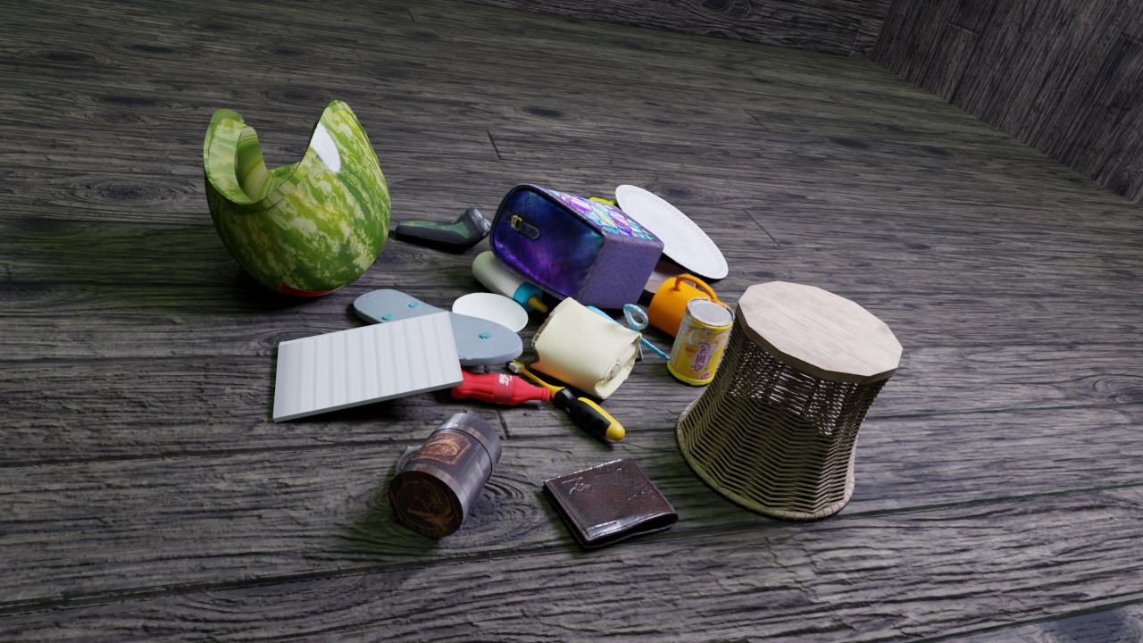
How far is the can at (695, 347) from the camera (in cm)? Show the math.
Edge pixels: (714, 301), (685, 383)
Actual size parallel to the image plane ≈ 11.8 cm
Size in the image = √((714 - 685)² + (383 - 301)²) = 87 px
Focal length ≈ 820 px
Distance = focal length · actual size / size in the image = 820 · 11.8 / 87 = 111.2 cm
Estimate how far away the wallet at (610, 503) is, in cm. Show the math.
Edge pixels: (543, 483), (678, 518)
Actual size parallel to the image plane ≈ 14.9 cm
Size in the image = √((678 - 543)² + (518 - 483)²) = 139 px
Distance = focal length · actual size / size in the image = 820 · 14.9 / 139 = 87.9 cm
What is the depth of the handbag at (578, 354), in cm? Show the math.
Edge pixels: (539, 328), (630, 373)
Actual size parallel to the image plane ≈ 13.3 cm
Size in the image = √((630 - 539)² + (373 - 328)²) = 102 px
Distance = focal length · actual size / size in the image = 820 · 13.3 / 102 = 106.9 cm
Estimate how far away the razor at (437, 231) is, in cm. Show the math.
Edge pixels: (397, 236), (487, 219)
Actual size parallel to the image plane ≈ 14.5 cm
Size in the image = √((487 - 397)² + (236 - 219)²) = 92 px
Distance = focal length · actual size / size in the image = 820 · 14.5 / 92 = 129.2 cm
